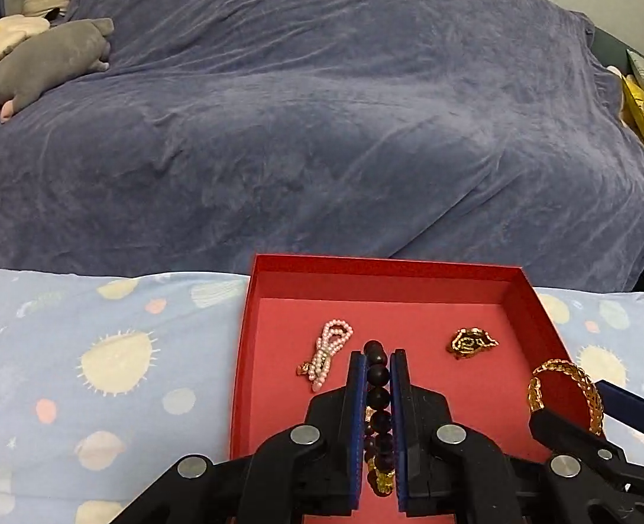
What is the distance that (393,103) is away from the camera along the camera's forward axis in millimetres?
765

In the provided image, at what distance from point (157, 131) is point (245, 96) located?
0.658 feet

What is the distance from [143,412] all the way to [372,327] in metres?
0.20

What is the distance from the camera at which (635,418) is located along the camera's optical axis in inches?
5.27

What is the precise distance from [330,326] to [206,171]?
1.665 ft

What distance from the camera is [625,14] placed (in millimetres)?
987

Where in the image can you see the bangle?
[577, 378]

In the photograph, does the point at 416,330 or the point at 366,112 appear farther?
the point at 366,112

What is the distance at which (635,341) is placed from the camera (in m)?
0.31

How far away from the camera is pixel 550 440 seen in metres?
0.13

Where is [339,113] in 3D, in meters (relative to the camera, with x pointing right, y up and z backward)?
(0.027, 0.299, -0.698)

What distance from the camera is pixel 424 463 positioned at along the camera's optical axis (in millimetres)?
70

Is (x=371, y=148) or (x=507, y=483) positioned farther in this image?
(x=371, y=148)

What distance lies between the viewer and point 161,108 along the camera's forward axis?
0.67 metres

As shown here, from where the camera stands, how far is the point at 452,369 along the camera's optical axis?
0.899ft

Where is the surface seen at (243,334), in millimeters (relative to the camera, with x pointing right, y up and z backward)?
(-53, -47, -236)

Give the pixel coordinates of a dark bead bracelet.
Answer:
[377, 395]

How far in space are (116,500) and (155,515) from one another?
18.5 cm

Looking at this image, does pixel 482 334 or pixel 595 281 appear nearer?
pixel 482 334

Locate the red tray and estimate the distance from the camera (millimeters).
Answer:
(284, 284), 307 millimeters
